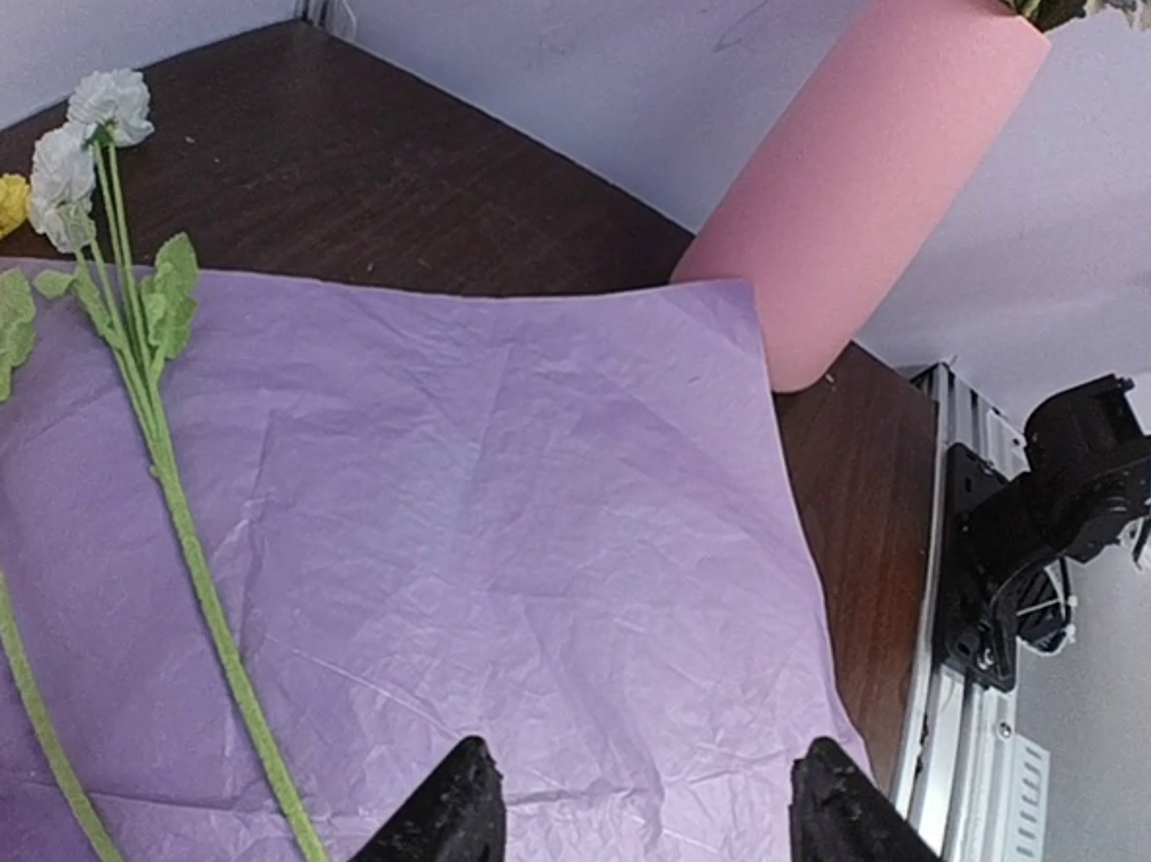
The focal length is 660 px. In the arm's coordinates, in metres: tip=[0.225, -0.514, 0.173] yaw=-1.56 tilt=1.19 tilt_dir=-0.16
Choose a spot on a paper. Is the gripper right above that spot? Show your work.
Paper: at (500, 519)
Where the gripper would land: (477, 843)
Gap right in the picture: about -0.008 m (as if seen from straight overhead; perspective puts the point's pixel right of the landing spot)
Gap up in the picture: about 0.137 m
Picture right, in the arm's axes = (cos(yaw), sin(yaw)) = (cos(-1.56), sin(-1.56)) = (0.011, -1.000)
Picture up, in the arm's axes = (-sin(yaw), cos(yaw)) = (1.000, 0.011)
Move = gap right * picture right + gap up * picture up = -0.008 * (0.011, -1.000) + 0.137 * (1.000, 0.011) = (0.137, 0.010) m
Goal = tip + move = (0.225, -0.514) + (0.137, 0.010) = (0.362, -0.504) m
Length of the move = sqrt(0.137^2 + 0.010^2) = 0.137 m
Lined up (within 0.02 m)? 0.137 >= 0.02, so no
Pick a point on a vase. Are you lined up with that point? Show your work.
Vase: at (894, 119)
Where the gripper would land: (477, 843)
Gap right in the picture: about 0.112 m
Gap up in the picture: about 0.277 m
Picture right, in the arm's axes = (cos(yaw), sin(yaw)) = (cos(-1.56), sin(-1.56)) = (0.011, -1.000)
Picture up, in the arm's axes = (-sin(yaw), cos(yaw)) = (1.000, 0.011)
Move = gap right * picture right + gap up * picture up = 0.112 * (0.011, -1.000) + 0.277 * (1.000, 0.011) = (0.278, -0.109) m
Goal = tip + move = (0.225, -0.514) + (0.278, -0.109) = (0.503, -0.623) m
Length of the move = sqrt(0.278^2 + (-0.109)^2) = 0.299 m
Lined up (within 0.02 m)? 0.299 >= 0.02, so no
